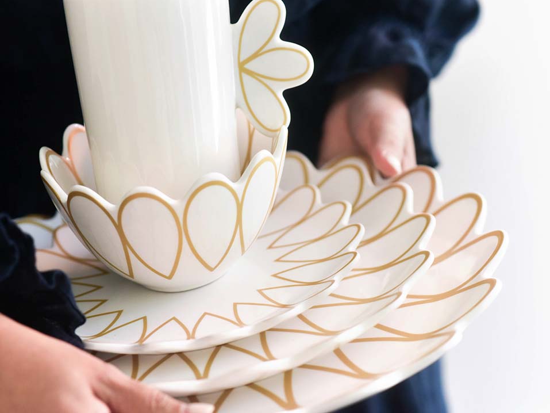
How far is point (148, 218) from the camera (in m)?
0.299
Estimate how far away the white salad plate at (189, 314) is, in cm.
31.9
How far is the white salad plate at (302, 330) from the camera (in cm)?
28.2
